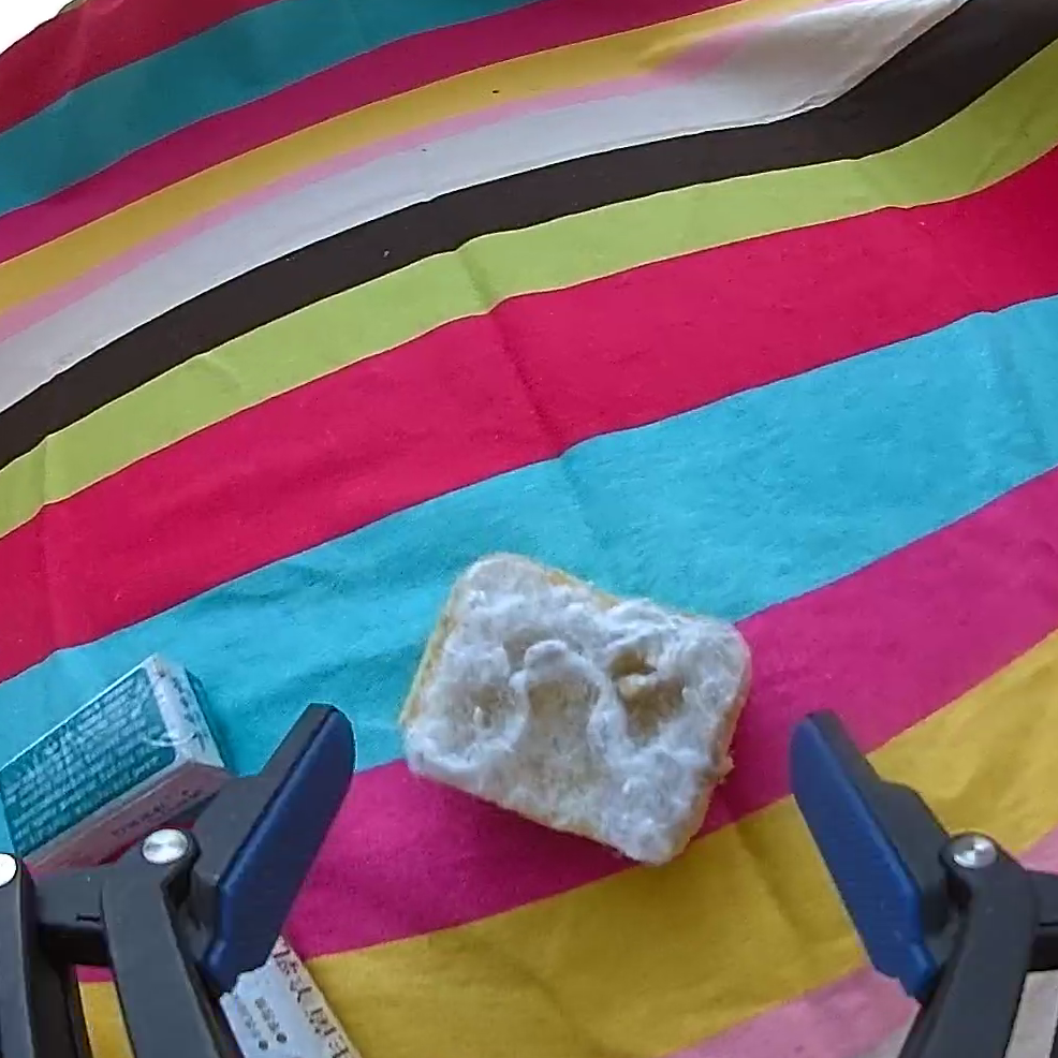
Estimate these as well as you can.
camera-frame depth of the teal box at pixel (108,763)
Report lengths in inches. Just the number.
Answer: 4.8
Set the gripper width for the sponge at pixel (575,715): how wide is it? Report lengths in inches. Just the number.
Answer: 2.5
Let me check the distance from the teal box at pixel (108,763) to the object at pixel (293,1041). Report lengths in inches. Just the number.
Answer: 3.0
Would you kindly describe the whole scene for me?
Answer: A brightly striped cloth covers the surface, with bands of red, blue, pink, yellow, green, black and white. A worn, white-topped block that looks like a sponge lies between two dark gripper jaws with blue pads. A teal and white box sits at the left, and part of a white printed item shows at the bottom edge.
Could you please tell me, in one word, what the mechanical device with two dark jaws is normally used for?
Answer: Gripping
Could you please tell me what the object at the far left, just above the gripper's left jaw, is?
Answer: A small teal and white box
